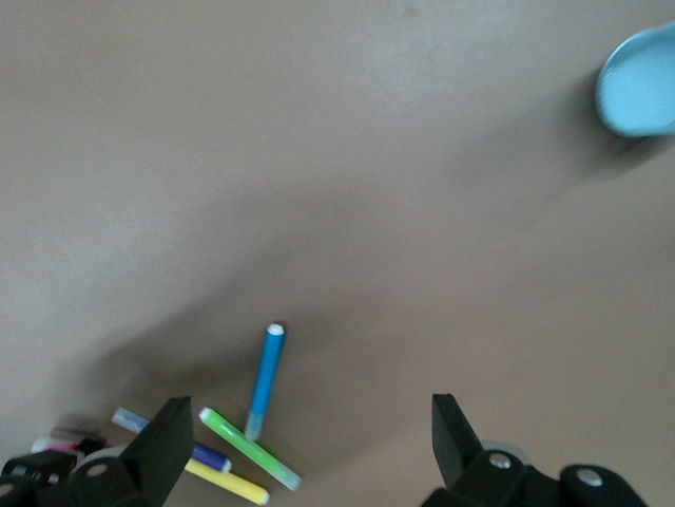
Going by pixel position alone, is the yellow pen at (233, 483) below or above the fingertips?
Below

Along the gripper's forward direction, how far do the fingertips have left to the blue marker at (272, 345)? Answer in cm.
23.0

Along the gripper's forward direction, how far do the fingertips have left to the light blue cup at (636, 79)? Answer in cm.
18.5

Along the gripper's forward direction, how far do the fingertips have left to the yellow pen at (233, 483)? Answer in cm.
25.5

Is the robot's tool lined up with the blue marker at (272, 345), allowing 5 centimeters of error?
No

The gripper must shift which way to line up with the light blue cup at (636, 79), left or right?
right

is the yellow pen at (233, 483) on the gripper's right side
No

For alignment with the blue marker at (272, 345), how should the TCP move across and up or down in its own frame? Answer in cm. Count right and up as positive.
[-5.3, -5.6]

